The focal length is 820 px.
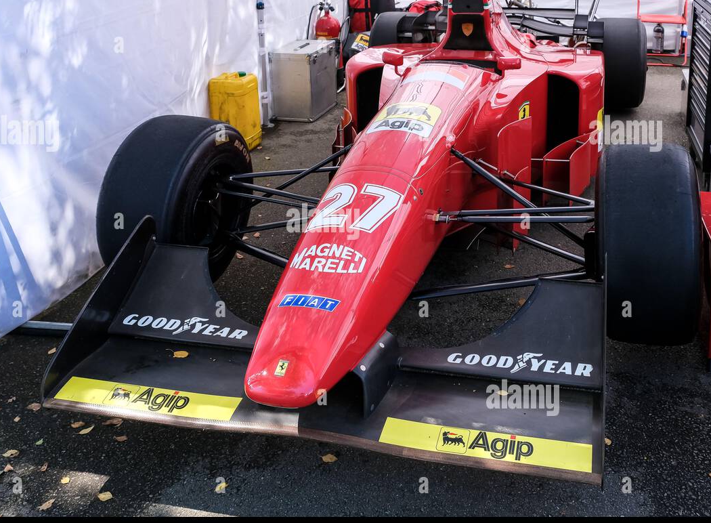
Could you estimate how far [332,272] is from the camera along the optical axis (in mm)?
2892

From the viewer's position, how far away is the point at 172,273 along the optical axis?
3.32 metres

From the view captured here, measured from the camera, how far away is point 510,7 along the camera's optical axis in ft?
25.0

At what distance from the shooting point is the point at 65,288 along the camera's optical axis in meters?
4.42

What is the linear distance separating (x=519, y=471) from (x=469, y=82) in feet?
7.35

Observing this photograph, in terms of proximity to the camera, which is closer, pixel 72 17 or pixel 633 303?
pixel 633 303

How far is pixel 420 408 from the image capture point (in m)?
2.66

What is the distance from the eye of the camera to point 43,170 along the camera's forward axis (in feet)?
13.6

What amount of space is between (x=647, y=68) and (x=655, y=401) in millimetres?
6488

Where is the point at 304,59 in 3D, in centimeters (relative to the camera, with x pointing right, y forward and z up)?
(-46, 724, 180)

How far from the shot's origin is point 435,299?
4.25 meters

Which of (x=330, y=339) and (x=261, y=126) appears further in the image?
(x=261, y=126)

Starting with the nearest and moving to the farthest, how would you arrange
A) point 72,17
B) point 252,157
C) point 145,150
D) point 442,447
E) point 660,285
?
point 442,447 < point 660,285 < point 145,150 < point 72,17 < point 252,157

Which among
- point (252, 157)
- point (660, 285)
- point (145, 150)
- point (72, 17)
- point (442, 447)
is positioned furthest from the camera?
point (252, 157)

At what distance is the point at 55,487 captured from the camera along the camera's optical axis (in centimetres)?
289

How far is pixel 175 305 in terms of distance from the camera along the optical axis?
10.5 feet

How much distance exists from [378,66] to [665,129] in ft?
9.89

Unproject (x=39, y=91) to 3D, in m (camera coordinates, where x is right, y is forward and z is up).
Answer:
(-1.59, 4.04, 0.86)

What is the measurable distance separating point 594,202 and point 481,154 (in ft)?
2.63

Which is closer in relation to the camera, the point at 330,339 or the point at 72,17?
the point at 330,339

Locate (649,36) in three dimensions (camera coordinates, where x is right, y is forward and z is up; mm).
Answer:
(3487, 9824, 2672)

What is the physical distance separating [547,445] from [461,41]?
2646mm

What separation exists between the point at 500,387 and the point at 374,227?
747 millimetres
